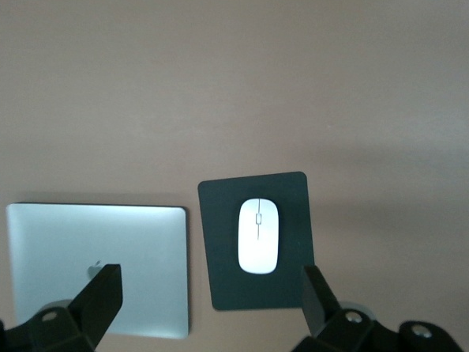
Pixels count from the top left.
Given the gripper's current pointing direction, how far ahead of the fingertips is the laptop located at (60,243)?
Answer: 323 millimeters from the fingertips.
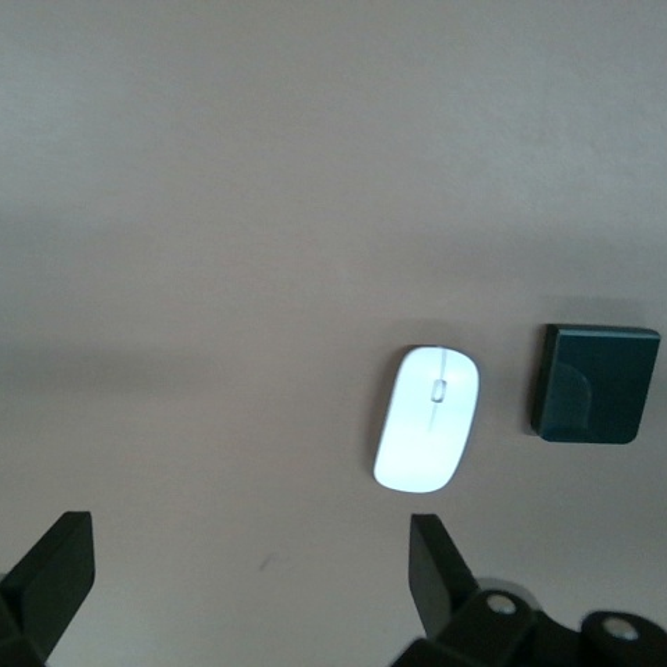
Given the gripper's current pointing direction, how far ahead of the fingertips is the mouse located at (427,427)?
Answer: 200 millimeters from the fingertips.
